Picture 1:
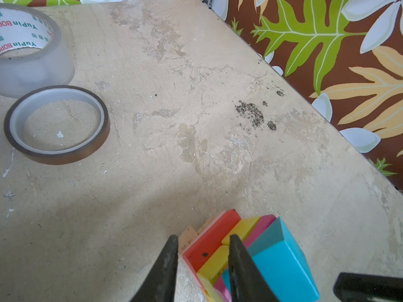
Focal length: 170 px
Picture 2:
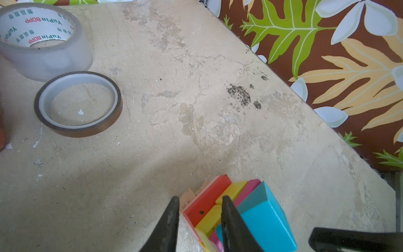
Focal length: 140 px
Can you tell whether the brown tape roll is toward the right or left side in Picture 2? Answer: left
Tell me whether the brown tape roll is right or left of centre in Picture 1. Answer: left
